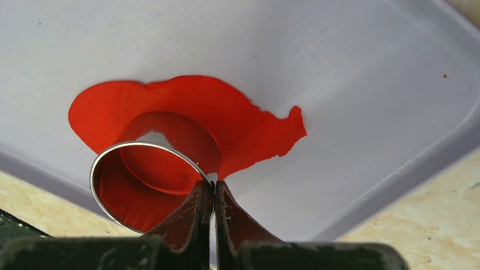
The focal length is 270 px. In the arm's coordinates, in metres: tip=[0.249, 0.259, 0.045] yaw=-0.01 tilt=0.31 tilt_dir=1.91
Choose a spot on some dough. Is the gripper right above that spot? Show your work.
Dough: pixel (254, 121)
Spot straight below the gripper: (216, 165)
Offset right in the image ~ 0.022 m
Offset up in the image ~ 0.028 m
Image right, in the arm's axes = (cos(yaw), sin(yaw)) = (cos(-0.01), sin(-0.01)) = (1.000, -0.010)
Image up, in the arm's axes = (-sin(yaw), cos(yaw)) = (0.010, 1.000)
Move = offset right * image right + offset up * image up = 0.022 * (1.000, -0.010) + 0.028 * (0.010, 1.000) = (0.022, 0.028) m
New position = tip + move = (0.249, 0.259) + (0.022, 0.028) = (0.271, 0.287) m
Distance to move = sqrt(0.022**2 + 0.028**2) = 0.036 m
Lined up (within 0.02 m)? 0.036 >= 0.02, so no
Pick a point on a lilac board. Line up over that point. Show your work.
Lilac board: pixel (279, 41)
Spot straight below the gripper: (216, 165)
Offset right in the image ~ 0.030 m
Offset up in the image ~ 0.072 m
Image right, in the arm's axes = (cos(yaw), sin(yaw)) = (cos(-0.01), sin(-0.01)) = (1.000, -0.010)
Image up, in the arm's axes = (-sin(yaw), cos(yaw)) = (0.010, 1.000)
Move = offset right * image right + offset up * image up = 0.030 * (1.000, -0.010) + 0.072 * (0.010, 1.000) = (0.031, 0.072) m
New position = tip + move = (0.249, 0.259) + (0.031, 0.072) = (0.280, 0.331) m
Distance to move = sqrt(0.031**2 + 0.072**2) = 0.078 m
Lined up before moving (within 0.02 m)? 0.078 >= 0.02, so no
